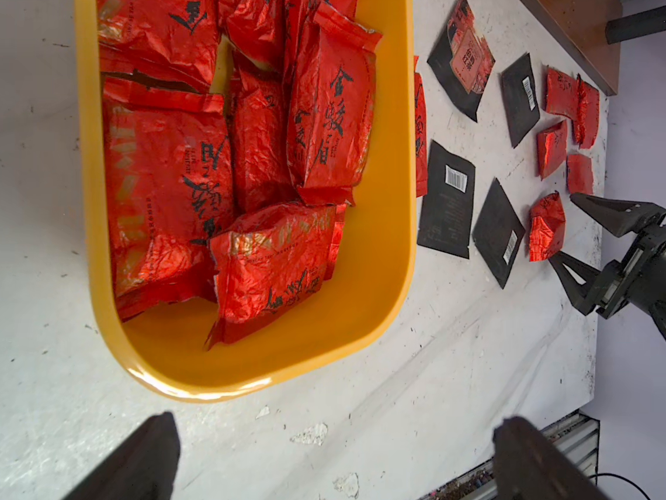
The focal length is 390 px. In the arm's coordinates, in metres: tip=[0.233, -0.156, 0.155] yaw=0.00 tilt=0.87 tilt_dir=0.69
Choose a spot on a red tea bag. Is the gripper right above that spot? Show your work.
Red tea bag: at (333, 90)
Where the gripper would land: (192, 354)
Offset right in the image ≈ 0.069 m
Offset up in the image ≈ 0.117 m
Image right, in the arm's axes = (cos(yaw), sin(yaw)) = (cos(0.00), sin(0.00)) = (1.000, 0.000)
Image up, in the arm's axes = (-sin(yaw), cos(yaw)) = (0.000, 1.000)
Move = offset right × image right + offset up × image up = 0.069 × (1.000, 0.000) + 0.117 × (0.000, 1.000) = (0.069, 0.117) m
New position = tip + move = (0.233, -0.156) + (0.069, 0.117) = (0.302, -0.039) m
Distance to move = √(0.069² + 0.117²) = 0.136 m
Lined up (within 0.02 m)? 0.136 ≥ 0.02, so no
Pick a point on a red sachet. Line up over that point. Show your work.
Red sachet: at (170, 204)
Where the gripper would land: (192, 354)
Offset right in the image ≈ -0.003 m
Offset up in the image ≈ 0.059 m
Image right, in the arm's axes = (cos(yaw), sin(yaw)) = (cos(0.00), sin(0.00)) = (1.000, 0.000)
Image up, in the arm's axes = (-sin(yaw), cos(yaw)) = (0.000, 1.000)
Move = offset right × image right + offset up × image up = -0.003 × (1.000, 0.000) + 0.059 × (0.000, 1.000) = (-0.003, 0.059) m
New position = tip + move = (0.233, -0.156) + (-0.003, 0.059) = (0.230, -0.097) m
Distance to move = √((-0.003)² + 0.059²) = 0.059 m
Lined up already (within 0.02 m)? 0.059 ≥ 0.02, so no
